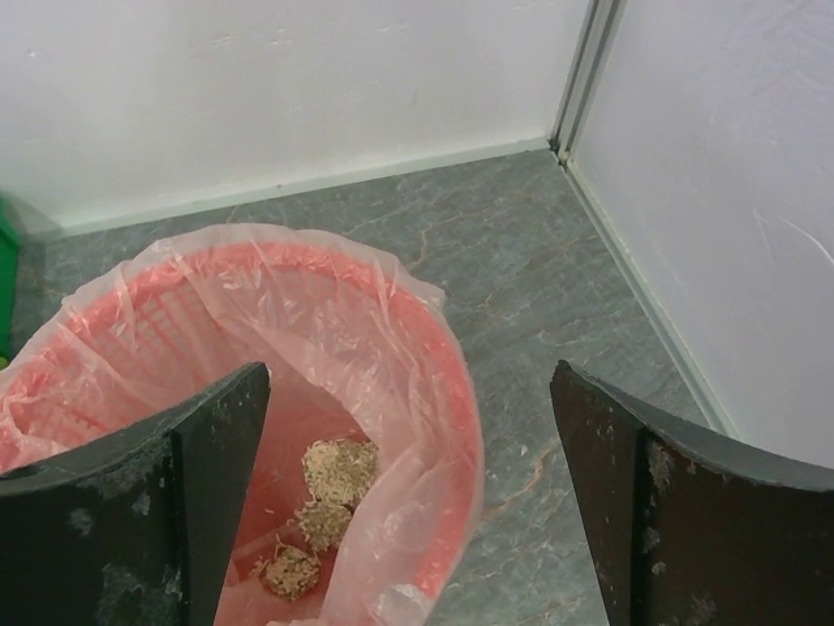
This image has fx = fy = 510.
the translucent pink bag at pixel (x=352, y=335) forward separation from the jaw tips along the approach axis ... 12.2 centimeters.
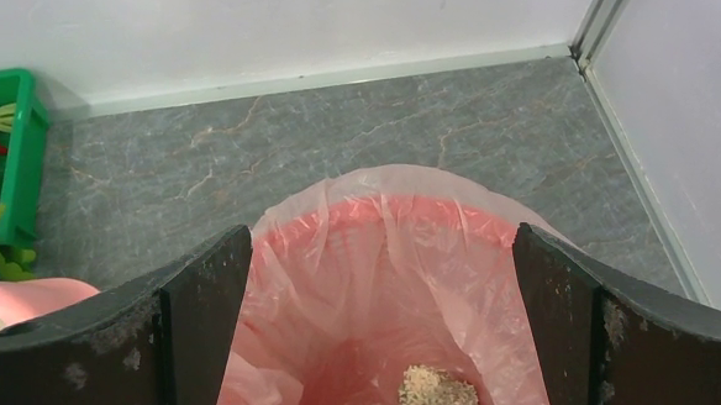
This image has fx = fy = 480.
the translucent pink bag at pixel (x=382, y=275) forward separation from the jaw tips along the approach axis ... 6.9 centimeters.
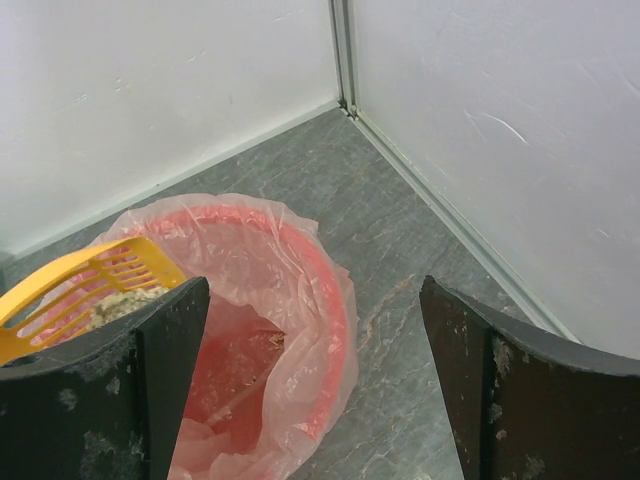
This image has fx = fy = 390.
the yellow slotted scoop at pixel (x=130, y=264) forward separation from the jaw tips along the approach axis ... 5.6 centimeters.
